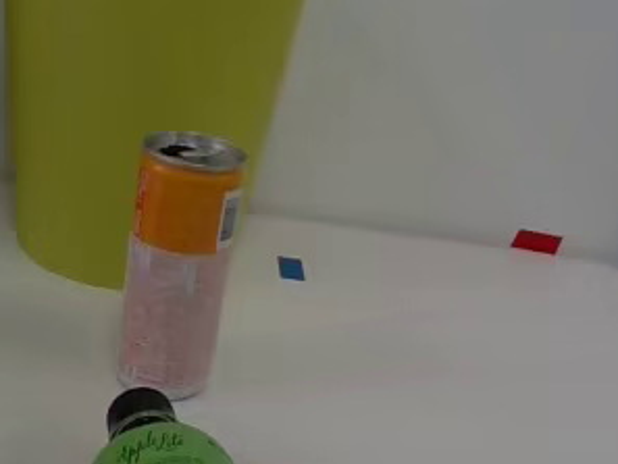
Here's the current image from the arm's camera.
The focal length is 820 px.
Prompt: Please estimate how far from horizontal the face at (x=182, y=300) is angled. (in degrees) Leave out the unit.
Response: 89

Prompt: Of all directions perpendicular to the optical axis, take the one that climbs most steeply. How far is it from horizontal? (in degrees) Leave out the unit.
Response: 69

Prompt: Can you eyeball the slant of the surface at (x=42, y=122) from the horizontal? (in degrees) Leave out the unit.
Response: 83

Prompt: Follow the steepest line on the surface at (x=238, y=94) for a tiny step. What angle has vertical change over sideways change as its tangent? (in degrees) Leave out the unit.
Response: 82

